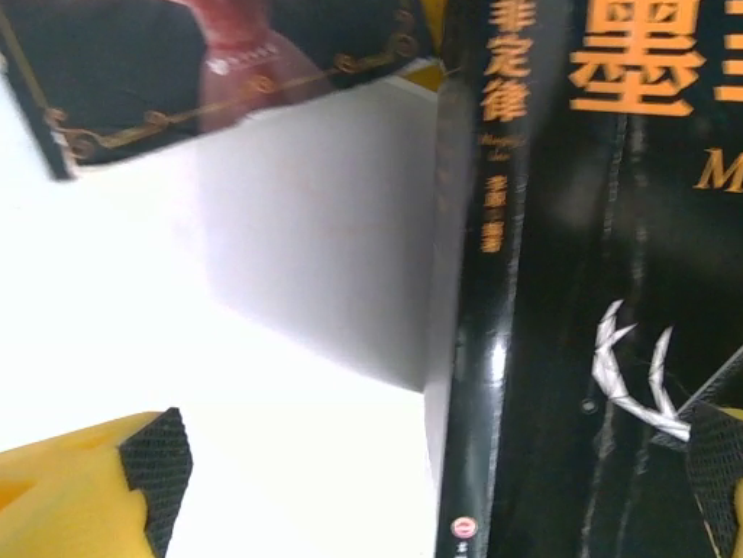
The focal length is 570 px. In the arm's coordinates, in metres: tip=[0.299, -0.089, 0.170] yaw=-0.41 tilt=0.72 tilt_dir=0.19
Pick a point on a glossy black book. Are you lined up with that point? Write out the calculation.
Glossy black book: at (614, 242)
Going straight down, the gripper lands at: (199, 297)
Offset right in the image ≈ 0.049 m
Offset up in the image ≈ 0.029 m
Image right, in the arm's axes = (cos(yaw), sin(yaw)) = (cos(-0.41), sin(-0.41)) = (0.917, -0.399)
Image up, in the arm's axes = (-sin(yaw), cos(yaw)) = (0.399, 0.917)
Move = offset right · image right + offset up · image up = 0.049 · (0.917, -0.399) + 0.029 · (0.399, 0.917) = (0.057, 0.007) m
Goal = tip + move = (0.299, -0.089) + (0.057, 0.007) = (0.356, -0.082) m
Length of the move = √(0.057² + 0.007²) = 0.057 m
Lined up (within 0.02 m)? 0.057 ≥ 0.02, so no
